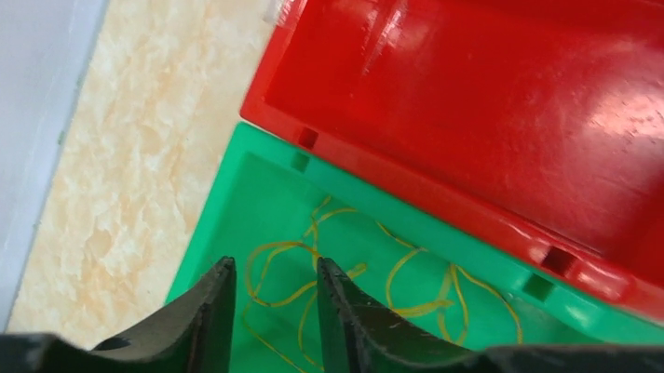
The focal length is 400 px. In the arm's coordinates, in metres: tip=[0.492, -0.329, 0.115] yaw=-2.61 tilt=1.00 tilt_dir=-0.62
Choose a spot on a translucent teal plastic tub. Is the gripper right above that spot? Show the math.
Translucent teal plastic tub: pixel (276, 181)
Going straight down, the gripper lands at: (359, 250)
Gap right in the image ≈ -0.024 m
Gap up in the image ≈ 0.035 m
Image right, in the arm's axes = (cos(yaw), sin(yaw)) = (cos(-2.61), sin(-2.61)) = (-0.862, -0.507)
Image up, in the arm's axes = (-sin(yaw), cos(yaw)) = (0.507, -0.862)
Move = gap right * image right + gap up * image up = -0.024 * (-0.862, -0.507) + 0.035 * (0.507, -0.862) = (0.038, -0.018) m
Target = tip + move = (0.492, -0.329) + (0.038, -0.018) = (0.530, -0.347) m
Distance to move = sqrt(0.038^2 + (-0.018)^2) = 0.042 m
Lined up (within 0.02 m)? 0.042 >= 0.02, so no
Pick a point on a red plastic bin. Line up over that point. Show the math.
Red plastic bin: pixel (476, 97)
Going straight down, the gripper lands at: (359, 250)
Gap right in the image ≈ 0.058 m
Gap up in the image ≈ 0.076 m
Image right, in the arm's axes = (cos(yaw), sin(yaw)) = (cos(-2.61), sin(-2.61)) = (-0.862, -0.507)
Image up, in the arm's axes = (-sin(yaw), cos(yaw)) = (0.507, -0.862)
Move = gap right * image right + gap up * image up = 0.058 * (-0.862, -0.507) + 0.076 * (0.507, -0.862) = (-0.011, -0.095) m
Target = tip + move = (0.492, -0.329) + (-0.011, -0.095) = (0.481, -0.424) m
Distance to move = sqrt((-0.011)^2 + (-0.095)^2) = 0.096 m
Lined up already (within 0.02 m)? 0.096 >= 0.02, so no
